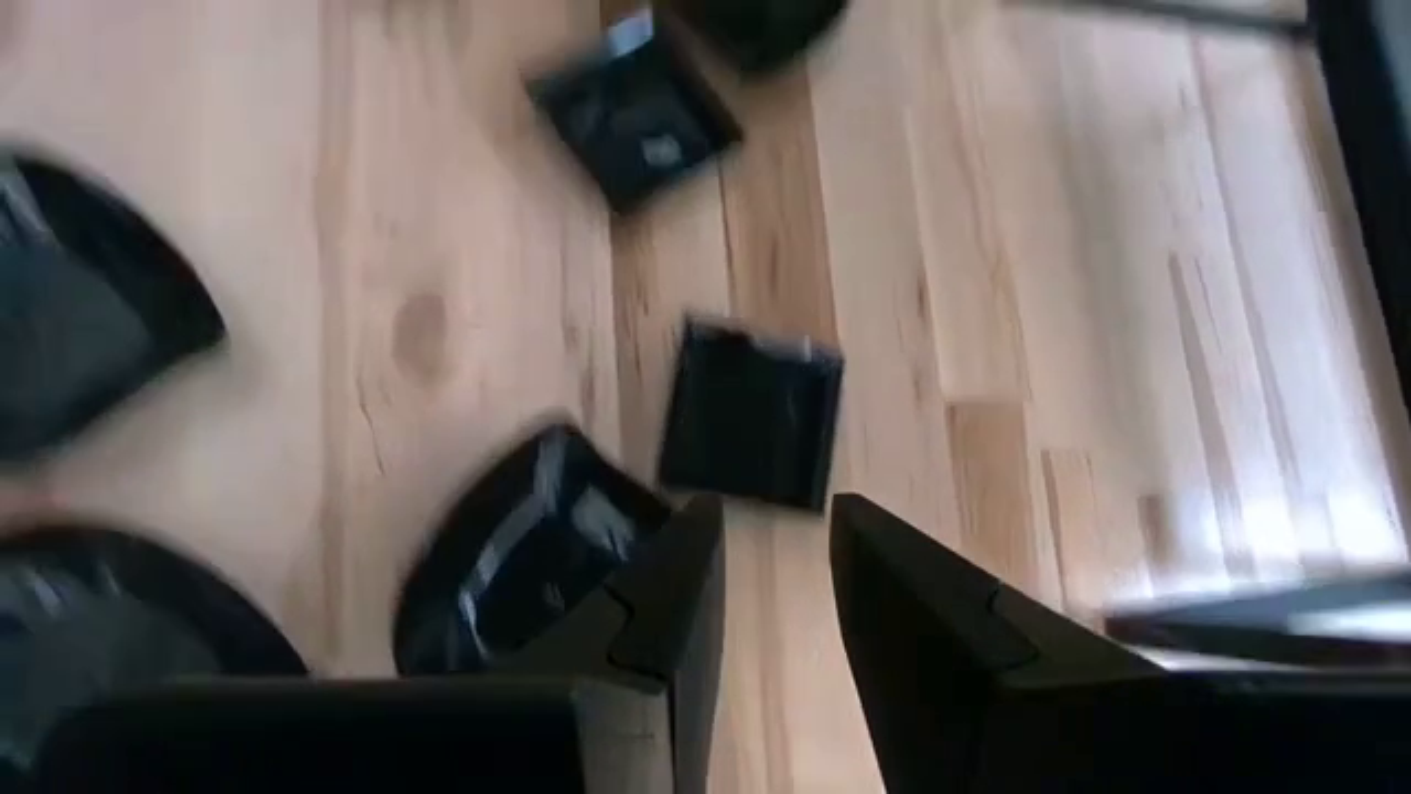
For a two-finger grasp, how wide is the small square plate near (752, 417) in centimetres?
6.0 cm
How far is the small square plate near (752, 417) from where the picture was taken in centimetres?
25.3 cm
